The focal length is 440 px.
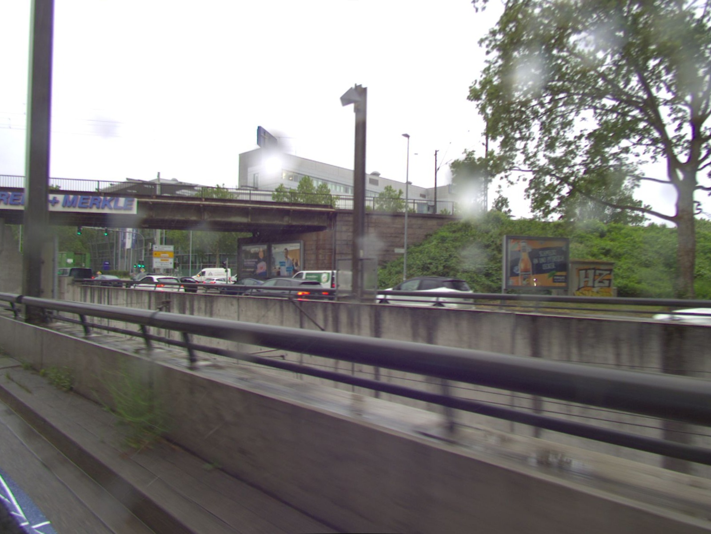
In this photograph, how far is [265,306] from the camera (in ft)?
50.7

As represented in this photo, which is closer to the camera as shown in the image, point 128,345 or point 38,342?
point 38,342

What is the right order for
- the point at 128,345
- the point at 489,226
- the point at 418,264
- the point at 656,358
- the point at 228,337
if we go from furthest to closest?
the point at 489,226 → the point at 418,264 → the point at 128,345 → the point at 228,337 → the point at 656,358

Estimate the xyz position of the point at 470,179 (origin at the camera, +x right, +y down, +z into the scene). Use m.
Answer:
(6.45, -4.76, 24.88)

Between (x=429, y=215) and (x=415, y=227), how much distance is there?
4.46 feet

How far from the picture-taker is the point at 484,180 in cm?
2684

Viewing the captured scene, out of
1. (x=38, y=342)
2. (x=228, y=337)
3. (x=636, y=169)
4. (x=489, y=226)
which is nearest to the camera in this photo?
(x=38, y=342)

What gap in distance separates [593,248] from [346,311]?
2693 cm

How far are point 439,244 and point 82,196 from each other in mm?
24518

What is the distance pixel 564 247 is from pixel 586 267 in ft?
6.65

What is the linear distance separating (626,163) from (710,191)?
6.27 metres

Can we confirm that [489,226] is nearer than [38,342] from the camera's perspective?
No

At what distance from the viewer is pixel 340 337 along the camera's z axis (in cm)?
1300

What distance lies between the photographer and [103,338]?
25.2 meters

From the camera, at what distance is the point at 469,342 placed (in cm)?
1021

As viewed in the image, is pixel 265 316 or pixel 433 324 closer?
pixel 433 324

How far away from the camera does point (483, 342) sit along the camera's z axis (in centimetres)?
1003

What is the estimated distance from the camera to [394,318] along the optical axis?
11.7m

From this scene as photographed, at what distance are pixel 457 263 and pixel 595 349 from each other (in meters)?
20.2

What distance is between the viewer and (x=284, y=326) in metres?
14.7

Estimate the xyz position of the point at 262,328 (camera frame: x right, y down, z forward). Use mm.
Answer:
(-3234, 2081, 15426)

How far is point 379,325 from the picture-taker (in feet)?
39.5

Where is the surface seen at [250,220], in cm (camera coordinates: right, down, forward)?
(-753, -324, 3197)
